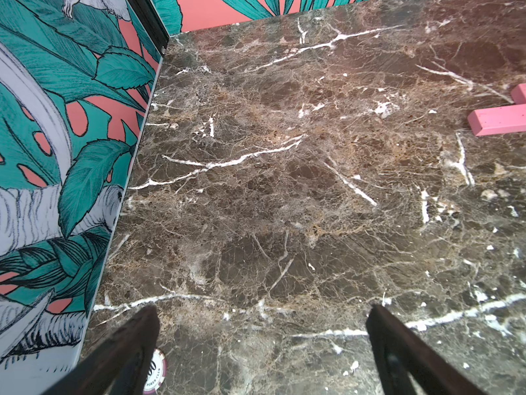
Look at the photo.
Q1. Gripper-frame vertical error to the poker chip at (156,371)? No need to be exact.
A1. down: 8in

Q2. In the approach direction, what's the distance between the fingertips and the poker chip at (156,371)? No need to be exact.
A2. 3in

Q3. To center the gripper on the poker chip at (156,371), go left or right?
A3. left

